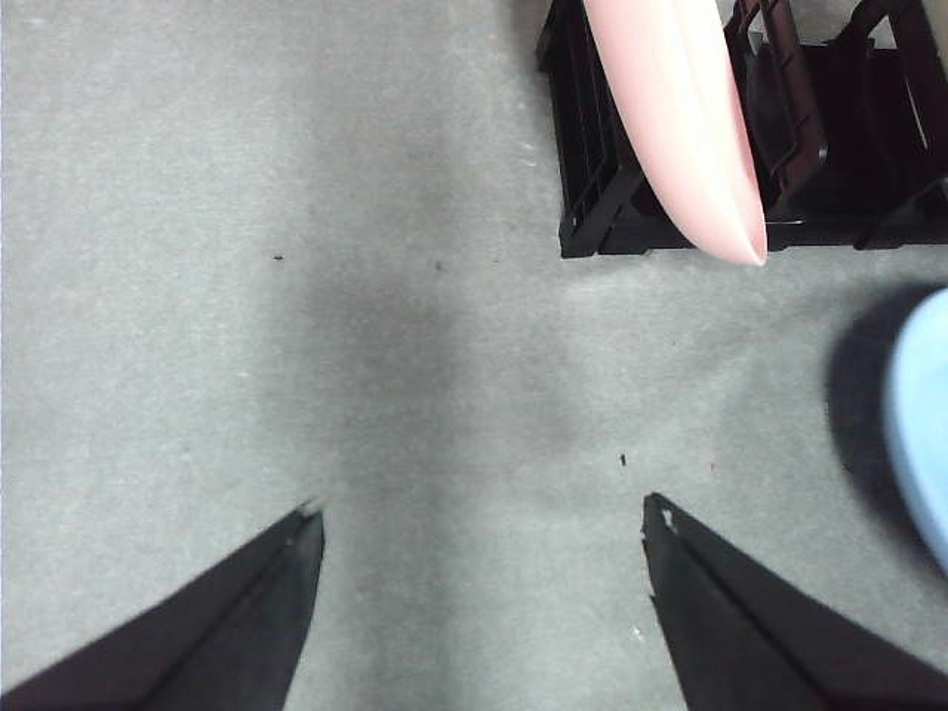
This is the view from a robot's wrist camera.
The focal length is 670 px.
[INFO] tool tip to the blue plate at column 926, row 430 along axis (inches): 8
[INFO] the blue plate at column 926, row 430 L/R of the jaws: right
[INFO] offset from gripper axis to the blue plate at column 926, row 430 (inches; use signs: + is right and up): (8, -3)
